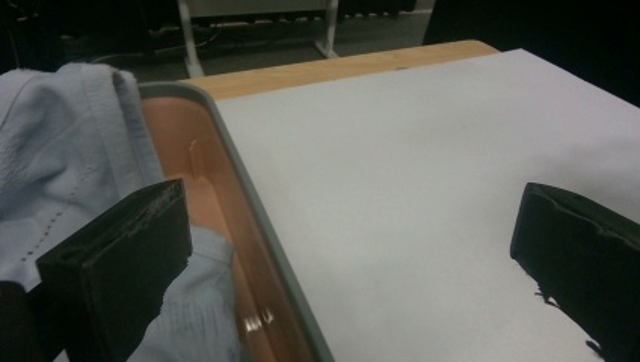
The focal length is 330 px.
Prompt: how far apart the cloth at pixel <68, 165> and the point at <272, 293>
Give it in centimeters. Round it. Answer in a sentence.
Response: The segment joining the cloth at pixel <68, 165> and the point at <272, 293> has a length of 14 cm.

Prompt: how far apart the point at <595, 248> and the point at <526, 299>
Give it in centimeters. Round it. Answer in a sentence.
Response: The segment joining the point at <595, 248> and the point at <526, 299> has a length of 22 cm.

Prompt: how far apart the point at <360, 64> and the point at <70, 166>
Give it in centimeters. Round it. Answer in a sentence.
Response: The segment joining the point at <360, 64> and the point at <70, 166> has a length of 45 cm.

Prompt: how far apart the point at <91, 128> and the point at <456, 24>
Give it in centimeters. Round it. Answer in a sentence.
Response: The segment joining the point at <91, 128> and the point at <456, 24> has a length of 143 cm.

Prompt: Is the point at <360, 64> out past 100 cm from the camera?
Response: Nope

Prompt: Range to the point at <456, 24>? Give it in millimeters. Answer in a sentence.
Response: The estimated depth of the point at <456, 24> from the camera is 1292 mm.

